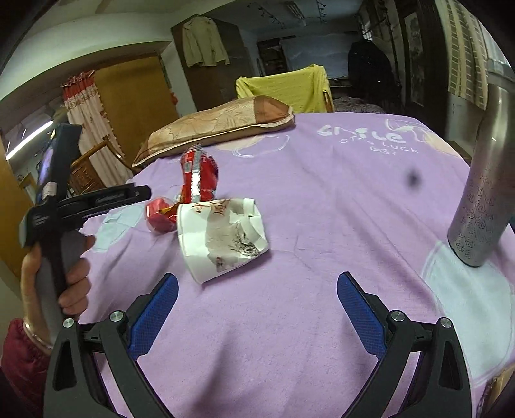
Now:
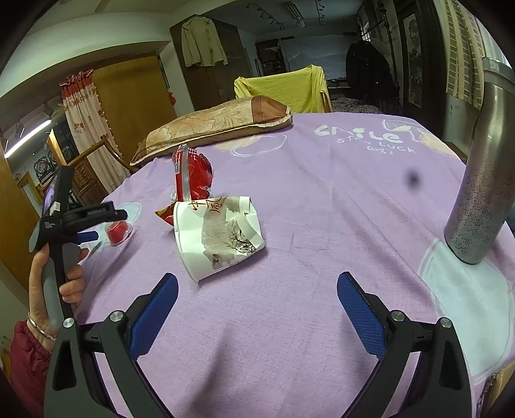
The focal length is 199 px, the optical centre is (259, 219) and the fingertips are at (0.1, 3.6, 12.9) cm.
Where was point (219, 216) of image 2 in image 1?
[222, 218]
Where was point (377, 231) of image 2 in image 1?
[380, 233]
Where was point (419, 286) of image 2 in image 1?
[422, 288]
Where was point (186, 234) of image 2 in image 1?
[190, 237]
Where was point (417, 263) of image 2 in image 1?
[420, 265]
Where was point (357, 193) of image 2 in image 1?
[360, 194]
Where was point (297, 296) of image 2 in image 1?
[301, 298]
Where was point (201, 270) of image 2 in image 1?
[205, 273]
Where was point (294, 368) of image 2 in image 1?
[297, 371]
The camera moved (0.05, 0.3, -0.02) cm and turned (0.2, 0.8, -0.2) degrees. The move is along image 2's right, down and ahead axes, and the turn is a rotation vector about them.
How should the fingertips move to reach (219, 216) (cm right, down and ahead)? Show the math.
In image 1: (222, 218)
Lens distortion: small
With the camera's turn undone = (222, 218) rotated by (-0.2, -0.8, 0.2) degrees = (219, 219)
Parallax in y = 219 - 216 = 3 px, too small to triangulate
Estimated depth: about 20.7 cm
Right of the camera = (x - centre x) * depth / focal length = (219 - 259) * 20.7 / 199 = -4.2 cm
Down from the camera = (y - centre y) * depth / focal length = (216 - 219) * 20.7 / 199 = -0.3 cm
Offset = (right, down, depth) - fingertips = (-4.2, -0.3, 20.7) - (0.1, 3.6, 12.9) = (-4.3, -3.9, 7.8) cm
Would closing now pinch that exact spot? no
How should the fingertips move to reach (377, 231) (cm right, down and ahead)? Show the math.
In image 1: (380, 233)
Lens distortion: too large to triangulate
Estimated depth: about 18.3 cm
Right of the camera: about 12.4 cm
Down from the camera: about 1.3 cm
Offset = (right, down, depth) - fingertips = (12.4, 1.3, 18.3) - (0.1, 3.6, 12.9) = (12.3, -2.3, 5.4) cm
Would closing now pinch that exact spot? no
